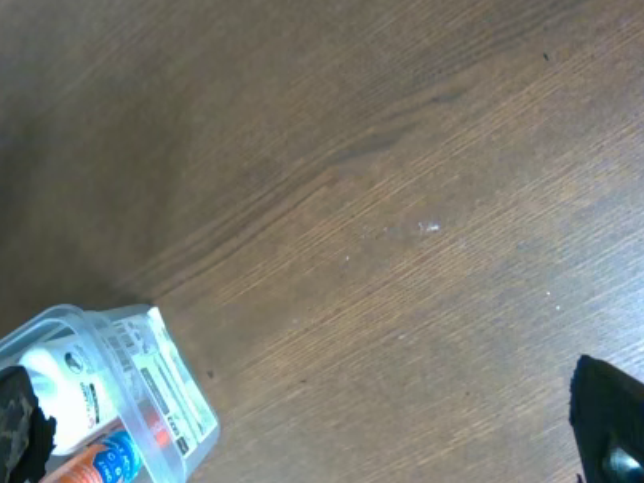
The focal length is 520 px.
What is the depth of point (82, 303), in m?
0.395
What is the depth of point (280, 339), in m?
0.354
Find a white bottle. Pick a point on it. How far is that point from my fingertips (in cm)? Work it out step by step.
Where the fingertips would meet: at (282, 396), depth ≈ 9.5 cm
White bottle: at (75, 399), depth ≈ 28.8 cm
Forward = object depth - fingertip depth = 28.8 - 9.5 = 19.3 cm
Right of the fingertips ≈ -11.5 cm
Down from the fingertips ≈ 7.3 cm
Straight-line distance = √(forward² + right² + down²) = √(19.3² + (-11.5)² + 7.3²) = 23.6 cm
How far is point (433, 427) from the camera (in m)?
0.327
